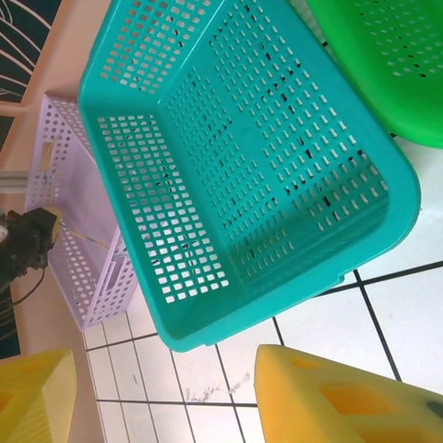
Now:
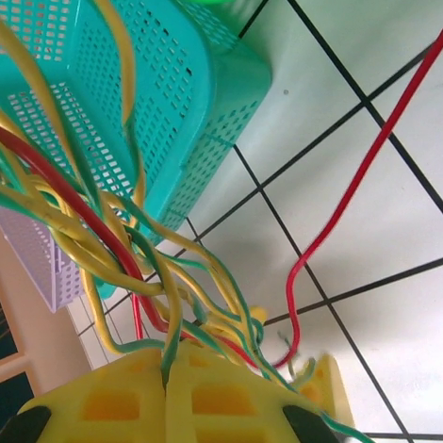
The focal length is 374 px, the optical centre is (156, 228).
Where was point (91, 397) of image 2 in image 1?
on the gripper
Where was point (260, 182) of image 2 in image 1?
[362, 279]
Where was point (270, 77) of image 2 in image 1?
hidden
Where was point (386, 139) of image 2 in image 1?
out of view
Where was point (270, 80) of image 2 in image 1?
hidden
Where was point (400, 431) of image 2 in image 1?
out of view
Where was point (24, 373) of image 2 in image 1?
hidden
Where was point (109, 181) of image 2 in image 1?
[186, 227]
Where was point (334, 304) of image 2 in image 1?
hidden
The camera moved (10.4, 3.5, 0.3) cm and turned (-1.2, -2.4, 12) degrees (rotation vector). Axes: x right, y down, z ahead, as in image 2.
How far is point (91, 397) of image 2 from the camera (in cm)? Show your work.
Match in image 1: it moves with the camera, so can't triangulate
Estimated depth ~ 6.9 cm
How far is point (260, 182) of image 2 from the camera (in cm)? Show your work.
Match in image 1: (362, 279)
Lens distortion: small
Corrected for the turn = (362, 279) rotated by (1.2, 2.4, -12) degrees = (388, 226)
Parallax in x = 388 - 260 = 128 px
Pixels from centre = 388 - 156 = 232 px
Depth = (focal length * move right - pixels from centre * move ahead) / parallax = (374 * 10.4 - 232 * 0.3) / 128 = (3889.6 - 69.6) / 128 = 3820 / 128 = 29.8 cm
